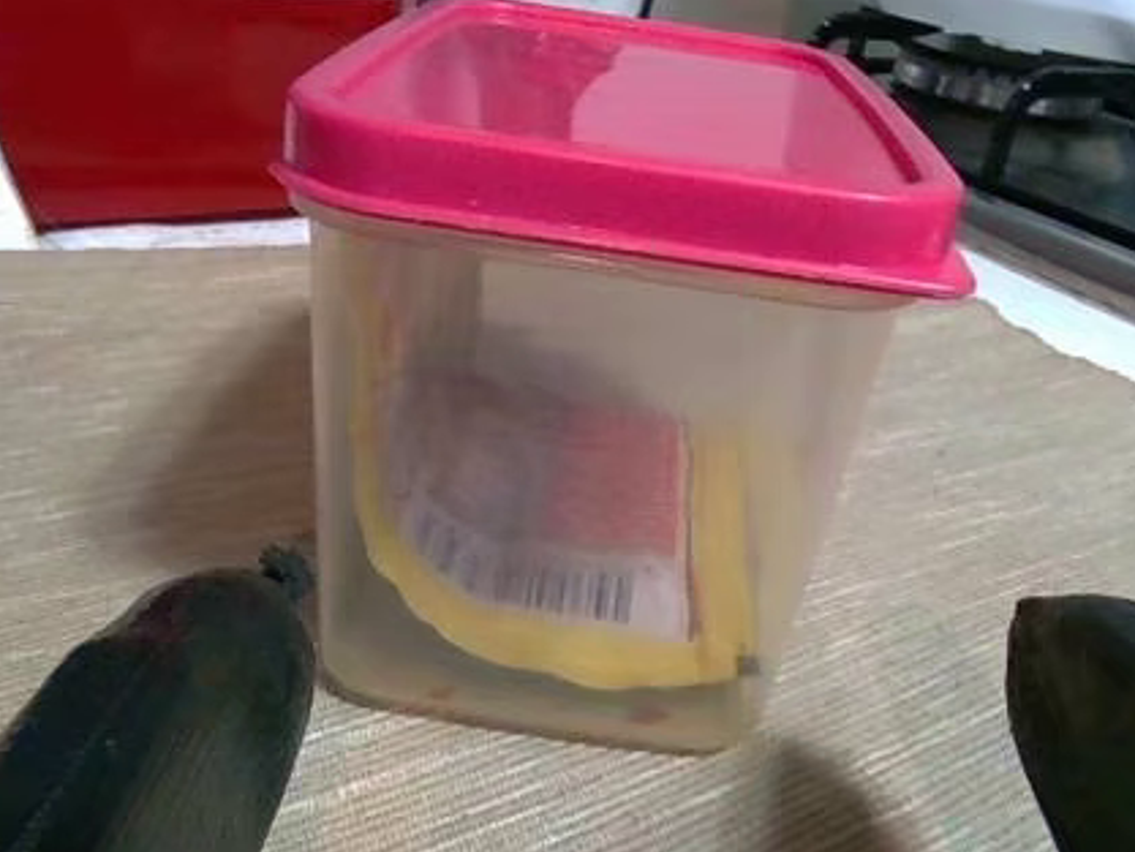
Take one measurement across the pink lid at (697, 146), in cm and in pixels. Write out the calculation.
Actual size ≈ 6.0 cm
Opposite edges: (292, 89), (958, 183)
Size in the image = √((958 − 292)² + (183 − 89)²) = 673 px
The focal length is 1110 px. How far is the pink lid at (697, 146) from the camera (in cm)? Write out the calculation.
Depth = focal length × actual size / size in the image = 1110 × 6.0 / 673 = 9.9 cm
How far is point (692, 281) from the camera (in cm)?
9.6
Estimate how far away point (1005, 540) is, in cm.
18.0
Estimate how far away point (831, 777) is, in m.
0.128
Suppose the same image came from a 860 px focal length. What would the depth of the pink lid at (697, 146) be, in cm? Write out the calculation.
Depth = focal length × actual size / size in the image = 860 × 6.0 / 673 = 7.7 cm
